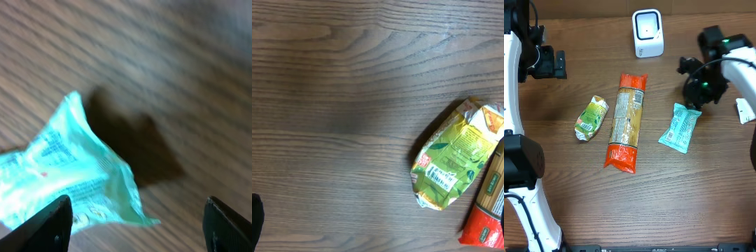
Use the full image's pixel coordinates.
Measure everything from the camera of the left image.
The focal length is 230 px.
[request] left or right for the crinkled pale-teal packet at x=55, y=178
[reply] Left!
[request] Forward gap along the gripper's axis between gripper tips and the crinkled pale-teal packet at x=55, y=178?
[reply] Still 3.5 cm.
